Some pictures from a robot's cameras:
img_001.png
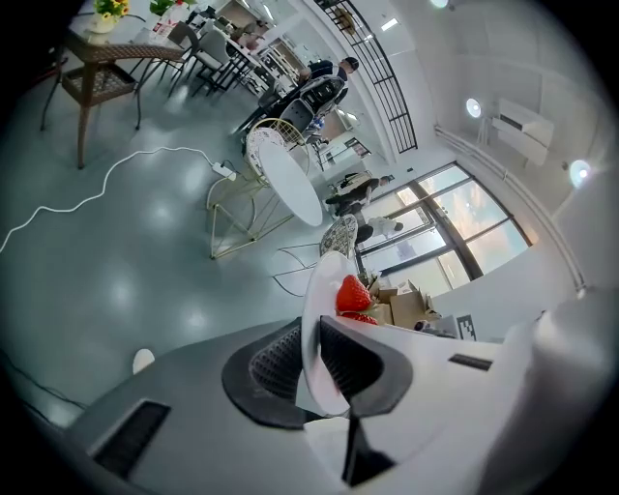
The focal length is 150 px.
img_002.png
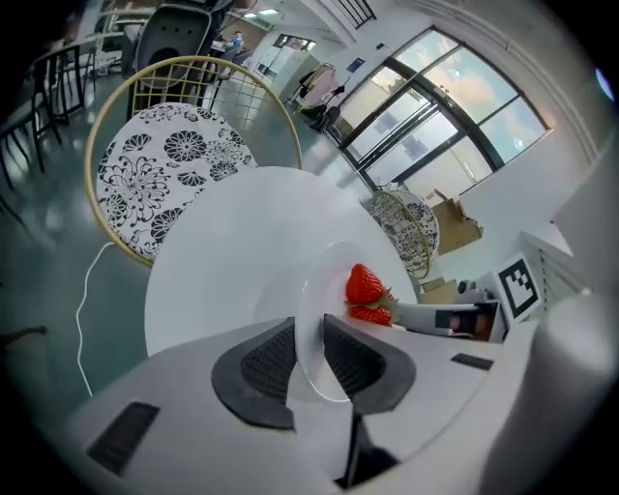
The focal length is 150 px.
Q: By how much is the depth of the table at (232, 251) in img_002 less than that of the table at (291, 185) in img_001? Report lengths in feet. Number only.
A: 1.8
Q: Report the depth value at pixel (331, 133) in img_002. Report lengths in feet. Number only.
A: 11.0
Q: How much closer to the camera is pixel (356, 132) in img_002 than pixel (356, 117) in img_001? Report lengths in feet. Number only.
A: 4.5
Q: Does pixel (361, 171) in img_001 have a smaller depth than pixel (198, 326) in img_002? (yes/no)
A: no
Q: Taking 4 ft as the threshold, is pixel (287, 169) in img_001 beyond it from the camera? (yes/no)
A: no
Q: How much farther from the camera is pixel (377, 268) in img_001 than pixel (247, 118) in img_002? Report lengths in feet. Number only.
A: 6.4
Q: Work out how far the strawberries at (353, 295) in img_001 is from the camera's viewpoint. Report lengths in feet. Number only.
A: 0.5
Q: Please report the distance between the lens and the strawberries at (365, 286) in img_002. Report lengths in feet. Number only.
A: 0.5
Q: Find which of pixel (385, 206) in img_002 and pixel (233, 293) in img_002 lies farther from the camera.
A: pixel (385, 206) in img_002
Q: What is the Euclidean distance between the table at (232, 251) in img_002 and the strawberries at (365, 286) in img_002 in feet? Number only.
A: 0.4
